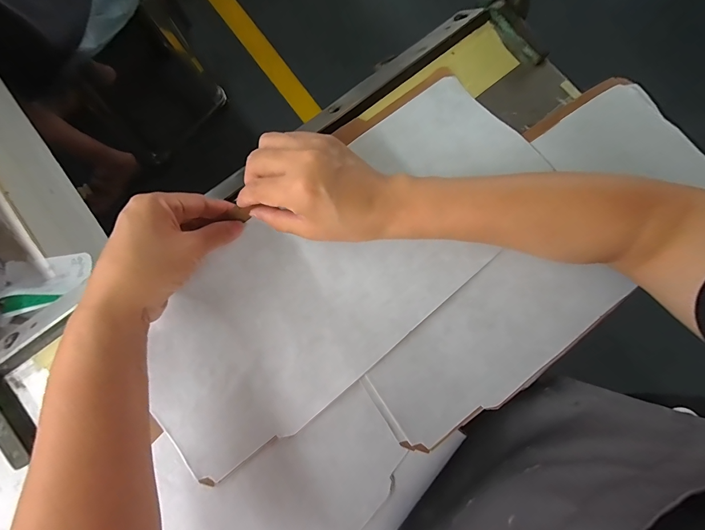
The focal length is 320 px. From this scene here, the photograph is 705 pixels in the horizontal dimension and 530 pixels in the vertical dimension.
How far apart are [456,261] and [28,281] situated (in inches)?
19.86

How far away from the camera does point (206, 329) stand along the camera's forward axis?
289mm

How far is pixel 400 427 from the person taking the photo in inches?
10.70

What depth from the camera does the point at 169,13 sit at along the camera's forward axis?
2.854 feet

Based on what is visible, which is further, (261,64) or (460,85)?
(261,64)

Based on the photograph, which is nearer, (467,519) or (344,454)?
(467,519)

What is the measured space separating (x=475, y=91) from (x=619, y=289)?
0.245 meters

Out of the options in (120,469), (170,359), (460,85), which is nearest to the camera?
(120,469)

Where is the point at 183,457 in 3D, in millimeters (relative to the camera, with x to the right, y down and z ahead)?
(-142, 162, 273)

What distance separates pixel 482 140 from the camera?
1.123 feet

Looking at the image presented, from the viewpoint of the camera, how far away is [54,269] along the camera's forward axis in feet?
1.342

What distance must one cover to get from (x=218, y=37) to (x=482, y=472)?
5.013 feet

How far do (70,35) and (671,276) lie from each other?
40.10 inches

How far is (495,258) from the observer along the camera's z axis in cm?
31.0

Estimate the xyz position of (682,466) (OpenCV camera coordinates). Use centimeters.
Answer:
(17.9, 10.9, 17.6)

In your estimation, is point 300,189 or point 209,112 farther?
point 209,112

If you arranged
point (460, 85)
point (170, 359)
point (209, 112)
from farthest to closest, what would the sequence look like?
point (209, 112) > point (460, 85) > point (170, 359)

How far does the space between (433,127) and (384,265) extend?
162mm

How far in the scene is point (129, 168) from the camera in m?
1.081

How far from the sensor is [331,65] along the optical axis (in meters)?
1.598

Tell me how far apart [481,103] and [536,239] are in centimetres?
18.1

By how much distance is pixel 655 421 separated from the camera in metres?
0.212

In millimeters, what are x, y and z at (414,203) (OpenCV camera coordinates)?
(48, -47, 249)
